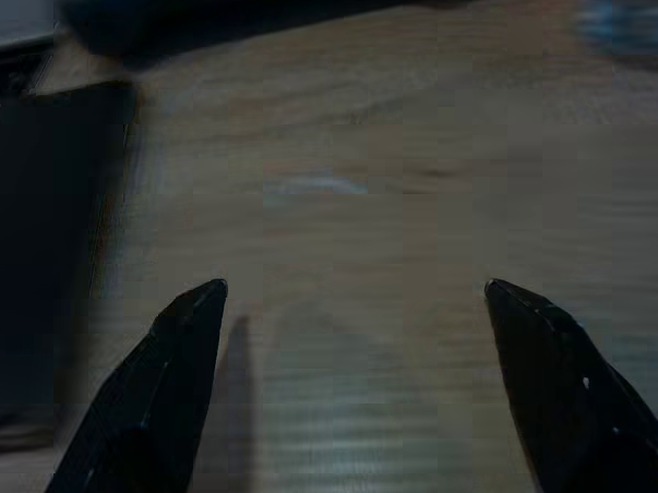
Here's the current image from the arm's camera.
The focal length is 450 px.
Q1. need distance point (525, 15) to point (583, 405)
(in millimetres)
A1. 183 mm

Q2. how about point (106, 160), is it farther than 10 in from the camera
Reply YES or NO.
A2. NO

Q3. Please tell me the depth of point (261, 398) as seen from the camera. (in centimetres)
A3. 10.5 cm

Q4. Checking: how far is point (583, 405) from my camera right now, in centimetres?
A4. 6.6 cm

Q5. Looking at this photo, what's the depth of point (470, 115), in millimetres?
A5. 155 mm

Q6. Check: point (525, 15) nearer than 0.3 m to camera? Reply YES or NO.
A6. YES

